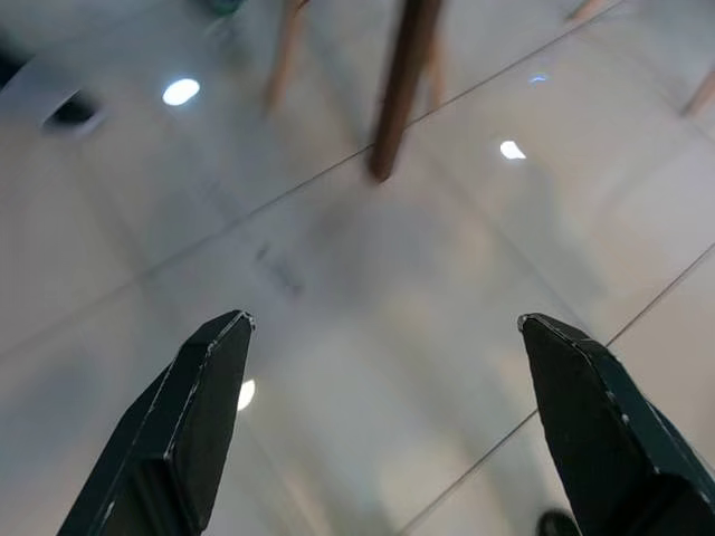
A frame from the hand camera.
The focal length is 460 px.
Is the separation between pixel (215, 188) and the camera under 160 cm? Answer: Yes.
What's the z-distance of pixel (133, 69) from the camera? Round it. Answer: Its depth is about 89 cm.
Depth estimate for pixel (371, 166), please. Round it. Answer: It's roughly 85 cm from the lens.
I need to know: is pixel (16, 75) over 40 cm from the camera? Answer: Yes.
Using depth, how far is pixel (286, 131) from pixel (16, 75)? Round it. Answer: Roughly 55 cm in a straight line.
Please tell me the depth of pixel (508, 202) as seen from the camera. Round it. Answer: The camera is 87 cm from pixel (508, 202).
Estimate the distance from the camera to pixel (19, 72). Round it. Answer: Approximately 89 cm.
What is the Euclidean distance between pixel (19, 72) and pixel (508, 202)? Round it. Answer: It comes to 100 cm.
